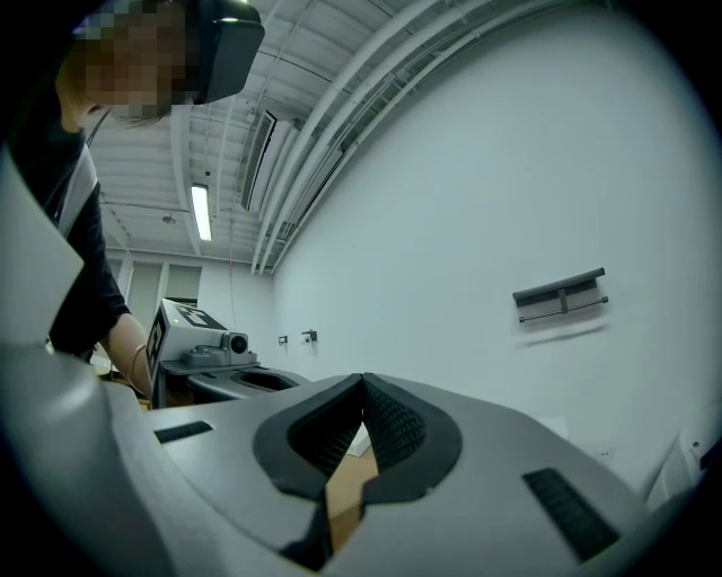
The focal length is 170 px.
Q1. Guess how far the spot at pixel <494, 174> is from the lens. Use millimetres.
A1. 512 mm.

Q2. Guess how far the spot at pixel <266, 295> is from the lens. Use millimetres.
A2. 3360 mm.

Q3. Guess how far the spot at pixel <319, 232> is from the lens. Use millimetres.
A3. 1756 mm.

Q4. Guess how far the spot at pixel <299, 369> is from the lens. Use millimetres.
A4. 1981 mm.

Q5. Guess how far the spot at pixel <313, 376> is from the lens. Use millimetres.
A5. 1647 mm.

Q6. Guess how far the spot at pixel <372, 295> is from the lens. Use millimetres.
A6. 1038 mm.

